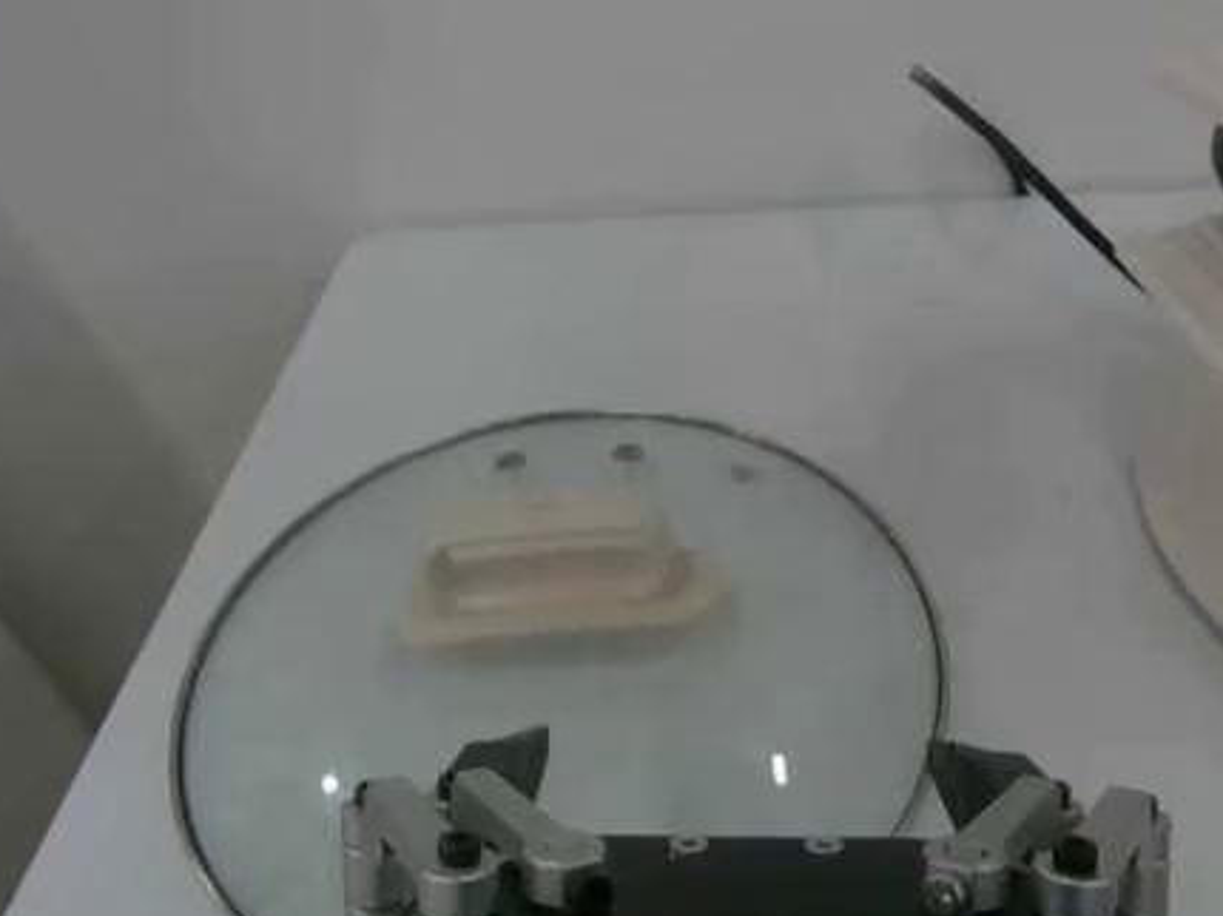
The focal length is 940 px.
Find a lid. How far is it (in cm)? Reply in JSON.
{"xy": [612, 578], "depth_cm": 33.3}
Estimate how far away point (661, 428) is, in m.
0.45
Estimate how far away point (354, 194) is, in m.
0.61
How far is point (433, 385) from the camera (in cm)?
49.6
